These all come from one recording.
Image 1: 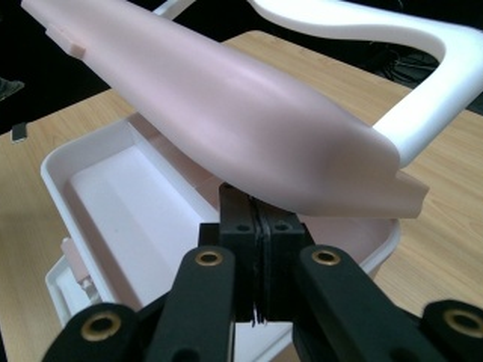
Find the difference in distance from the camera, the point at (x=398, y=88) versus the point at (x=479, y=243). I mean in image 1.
Relative to the point at (x=479, y=243), the point at (x=398, y=88) is further back by 19.4 cm.
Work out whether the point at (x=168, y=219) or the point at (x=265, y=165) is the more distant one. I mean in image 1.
For the point at (x=168, y=219) versus the point at (x=265, y=165), the deeper object is the point at (x=168, y=219).
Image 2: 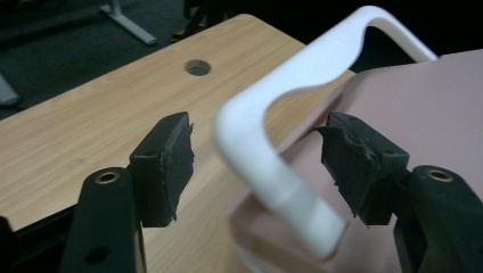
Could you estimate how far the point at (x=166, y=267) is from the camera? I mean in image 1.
The point at (x=166, y=267) lies at roughly 20.2 cm from the camera.
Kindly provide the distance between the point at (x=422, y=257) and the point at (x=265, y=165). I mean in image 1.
The actual distance between the point at (x=422, y=257) and the point at (x=265, y=165) is close to 29.6 cm.
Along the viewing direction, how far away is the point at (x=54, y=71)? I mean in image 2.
Measured from the camera, the point at (x=54, y=71) is 126.9 cm away.
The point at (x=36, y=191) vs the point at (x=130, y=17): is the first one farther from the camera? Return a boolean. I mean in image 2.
false
